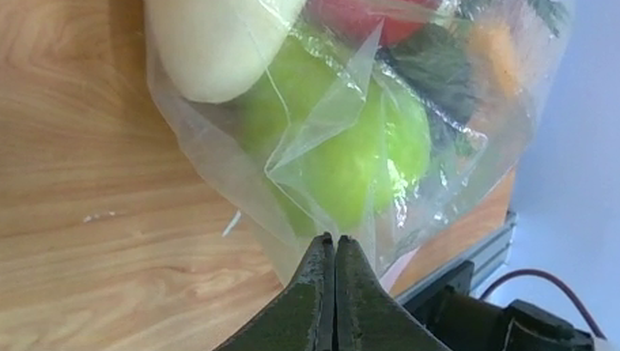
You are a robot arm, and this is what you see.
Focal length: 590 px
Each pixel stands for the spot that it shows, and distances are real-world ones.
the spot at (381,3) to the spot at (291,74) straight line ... 1.5 inches
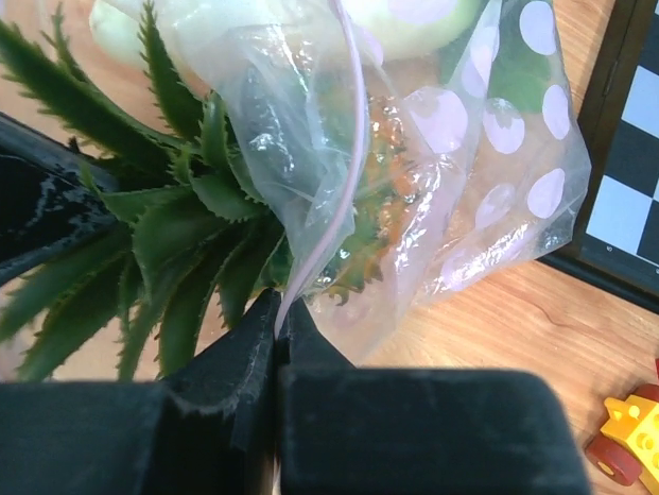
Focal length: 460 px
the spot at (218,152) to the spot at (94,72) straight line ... 6.7 inches
